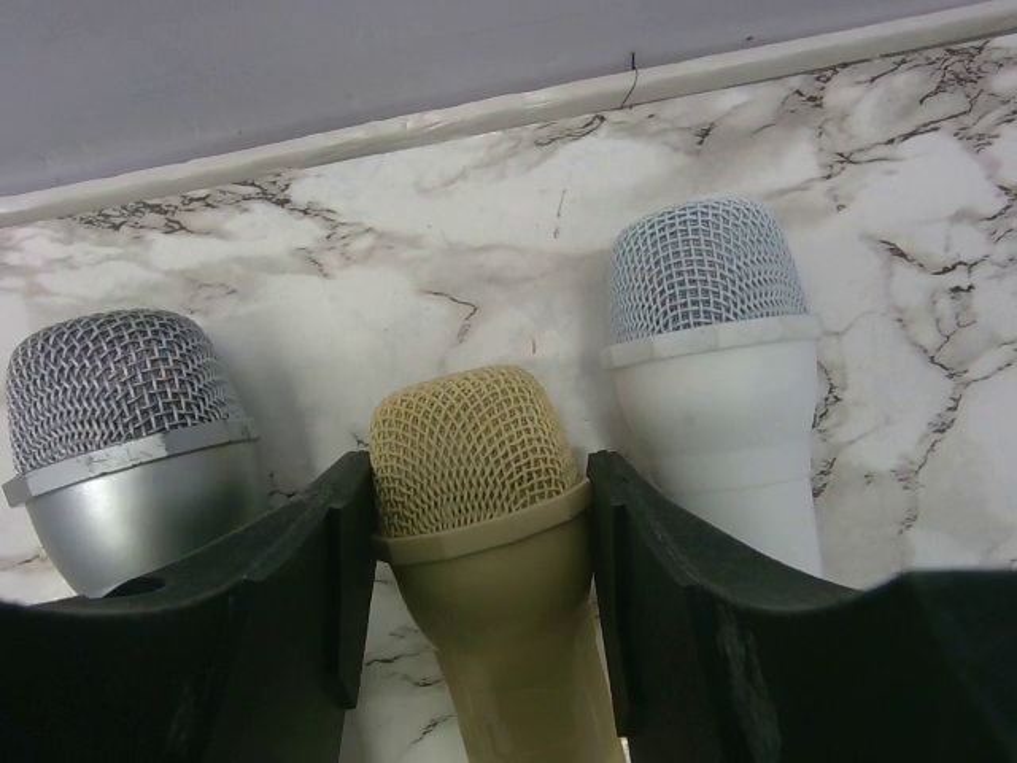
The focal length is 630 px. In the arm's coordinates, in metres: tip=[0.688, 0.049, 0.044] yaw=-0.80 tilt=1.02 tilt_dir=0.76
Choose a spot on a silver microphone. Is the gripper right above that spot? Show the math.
Silver microphone: at (119, 429)
Where the gripper would land: (487, 467)
Error right in the picture ≈ -0.074 m
Error up in the picture ≈ 0.007 m
Picture right, in the arm's axes = (cos(yaw), sin(yaw)) = (cos(-0.80), sin(-0.80)) = (0.697, -0.717)
Picture up, in the arm's axes = (-sin(yaw), cos(yaw)) = (0.717, 0.697)
Move = error right · picture right + error up · picture up = -0.074 · (0.697, -0.717) + 0.007 · (0.717, 0.697) = (-0.047, 0.058) m
New position = tip + move = (0.688, 0.049) + (-0.047, 0.058) = (0.641, 0.107) m
Length of the move = √((-0.047)² + 0.058²) = 0.075 m
Lined up (within 0.02 m)? 0.075 ≥ 0.02, so no
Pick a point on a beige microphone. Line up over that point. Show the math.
Beige microphone: at (472, 439)
Where the gripper would land: (487, 467)
Error right in the picture ≈ -0.002 m
Error up in the picture ≈ 0.005 m
Picture right, in the arm's axes = (cos(yaw), sin(yaw)) = (cos(-0.80), sin(-0.80)) = (0.697, -0.717)
Picture up, in the arm's axes = (-sin(yaw), cos(yaw)) = (0.717, 0.697)
Move = error right · picture right + error up · picture up = -0.002 · (0.697, -0.717) + 0.005 · (0.717, 0.697) = (0.002, 0.005) m
New position = tip + move = (0.688, 0.049) + (0.002, 0.005) = (0.690, 0.054) m
Length of the move = √(0.002² + 0.005²) = 0.005 m
Lined up before moving (within 0.02 m)? 0.005 < 0.02, so yes
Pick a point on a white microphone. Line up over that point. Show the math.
White microphone: at (707, 318)
Where the gripper would land: (487, 467)
Error right in the picture ≈ 0.046 m
Error up in the picture ≈ 0.029 m
Picture right, in the arm's axes = (cos(yaw), sin(yaw)) = (cos(-0.80), sin(-0.80)) = (0.697, -0.717)
Picture up, in the arm's axes = (-sin(yaw), cos(yaw)) = (0.717, 0.697)
Move = error right · picture right + error up · picture up = 0.046 · (0.697, -0.717) + 0.029 · (0.717, 0.697) = (0.053, -0.013) m
New position = tip + move = (0.688, 0.049) + (0.053, -0.013) = (0.741, 0.036) m
Length of the move = √(0.053² + (-0.013)²) = 0.055 m
Lined up before moving (within 0.02 m)? 0.055 ≥ 0.02, so no
